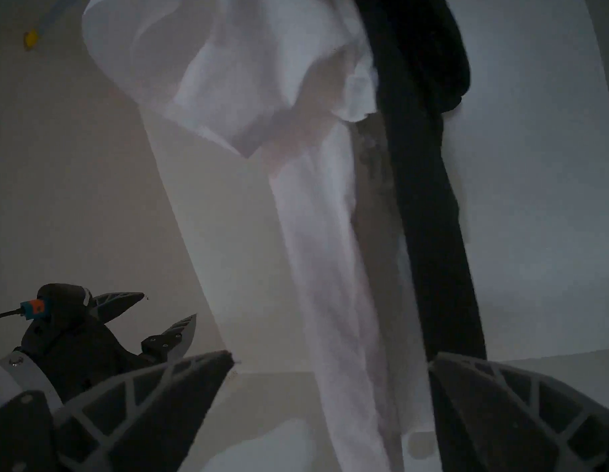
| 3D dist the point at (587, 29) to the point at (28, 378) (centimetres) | 86.5 |
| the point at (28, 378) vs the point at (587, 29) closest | point at (28, 378) |
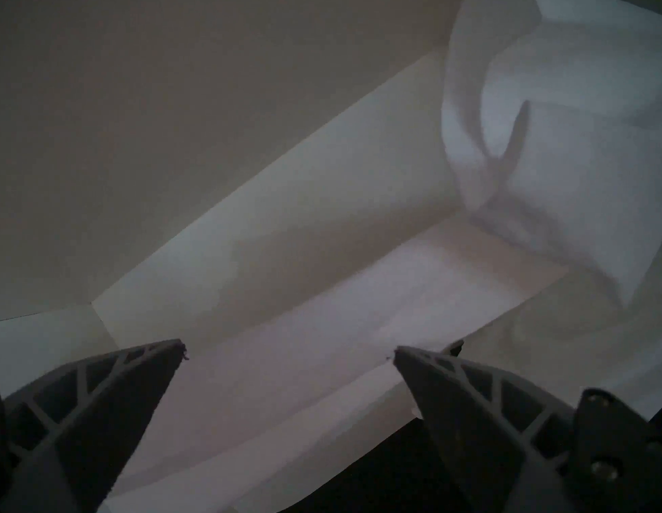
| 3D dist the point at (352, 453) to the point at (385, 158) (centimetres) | 55.6 |
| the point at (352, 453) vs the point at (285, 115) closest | point at (285, 115) |
